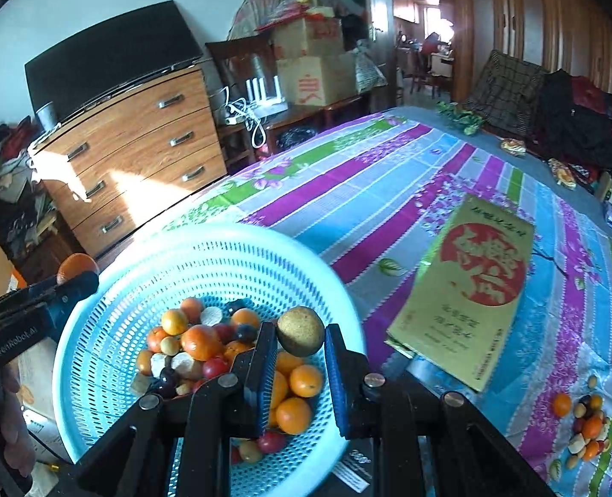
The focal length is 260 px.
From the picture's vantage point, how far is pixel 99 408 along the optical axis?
0.20 m

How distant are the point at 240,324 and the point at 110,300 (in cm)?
18.7

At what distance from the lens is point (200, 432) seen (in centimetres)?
4.8

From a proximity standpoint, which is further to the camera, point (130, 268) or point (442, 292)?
point (130, 268)

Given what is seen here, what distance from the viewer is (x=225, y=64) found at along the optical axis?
3.959 ft

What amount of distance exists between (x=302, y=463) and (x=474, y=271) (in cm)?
25.7

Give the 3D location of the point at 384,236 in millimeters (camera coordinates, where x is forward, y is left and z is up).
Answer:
(458, -141, 23)

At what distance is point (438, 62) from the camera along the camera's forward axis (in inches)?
128.04

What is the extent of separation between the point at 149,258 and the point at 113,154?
2.641 feet

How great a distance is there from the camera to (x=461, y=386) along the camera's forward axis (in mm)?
191

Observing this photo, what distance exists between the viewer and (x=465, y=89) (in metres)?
1.39

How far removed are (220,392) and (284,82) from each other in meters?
1.70

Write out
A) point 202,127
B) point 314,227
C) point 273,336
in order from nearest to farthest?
1. point 273,336
2. point 314,227
3. point 202,127

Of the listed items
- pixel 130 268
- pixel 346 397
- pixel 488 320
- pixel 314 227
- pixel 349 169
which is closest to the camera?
pixel 346 397

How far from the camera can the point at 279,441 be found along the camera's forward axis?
210 mm

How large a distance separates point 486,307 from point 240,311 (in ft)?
0.96

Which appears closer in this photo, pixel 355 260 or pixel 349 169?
pixel 355 260

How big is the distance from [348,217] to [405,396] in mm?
446

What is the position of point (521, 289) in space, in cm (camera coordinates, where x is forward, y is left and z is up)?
(22.2, -24.7, -4.1)

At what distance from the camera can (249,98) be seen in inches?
51.89

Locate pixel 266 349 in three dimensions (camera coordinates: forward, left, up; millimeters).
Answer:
(90, 14, -37)

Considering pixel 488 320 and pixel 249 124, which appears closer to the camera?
pixel 488 320

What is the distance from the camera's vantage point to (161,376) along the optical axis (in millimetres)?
247
